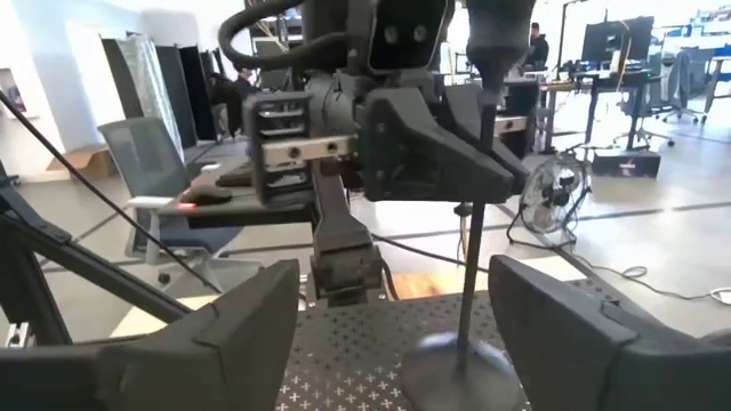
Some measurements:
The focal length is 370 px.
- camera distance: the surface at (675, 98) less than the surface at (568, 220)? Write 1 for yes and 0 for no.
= 0
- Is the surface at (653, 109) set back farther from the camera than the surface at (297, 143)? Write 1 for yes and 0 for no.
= 1
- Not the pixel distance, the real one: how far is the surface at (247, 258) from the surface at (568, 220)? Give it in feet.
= 7.1
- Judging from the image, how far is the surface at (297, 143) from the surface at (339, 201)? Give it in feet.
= 0.9
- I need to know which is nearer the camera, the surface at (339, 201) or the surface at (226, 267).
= surface at (339, 201)
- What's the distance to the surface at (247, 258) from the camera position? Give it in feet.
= 8.0
